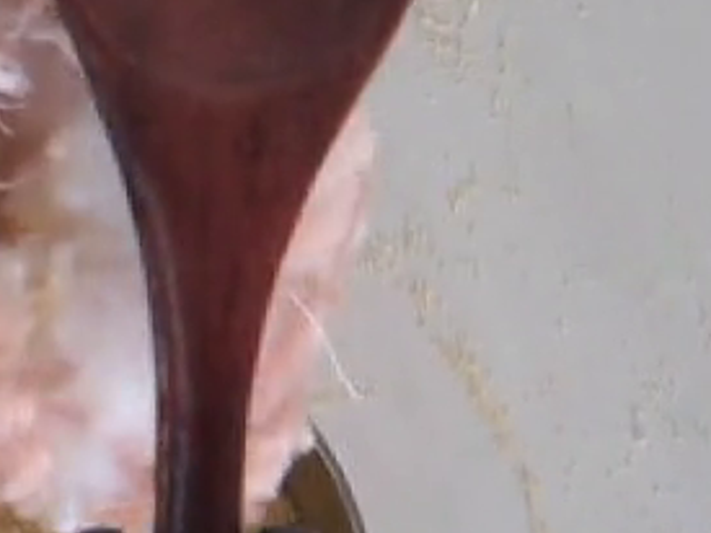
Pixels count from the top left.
Between the spot at (208, 311) and the spot at (430, 529), how far is it in inches? Reply in plain English. A string stretched from the spot at (430, 529) to the spot at (208, 311) would measure 10.9 inches.
The spot at (358, 368) and the spot at (127, 65): distance in inches? Reply in plain English. In the real scene, the spot at (358, 368) and the spot at (127, 65) are separated by 10.8 inches, point to point.
camera distance: the spot at (208, 311) less than the spot at (430, 529)? (yes/no) yes
Answer this for the image: the spot at (127, 65) closer to the camera than the spot at (358, 368)? (yes/no) yes
Would you say the spot at (138, 45) or the spot at (47, 428) is farther from the camera? Reply in plain English. Measured from the camera, the farther of the spot at (138, 45) and the spot at (47, 428) is the spot at (47, 428).
So how far away from us is the spot at (626, 288) in this picture in inches? Reply in plain English. The spot at (626, 288) is at a depth of 16.5 inches.
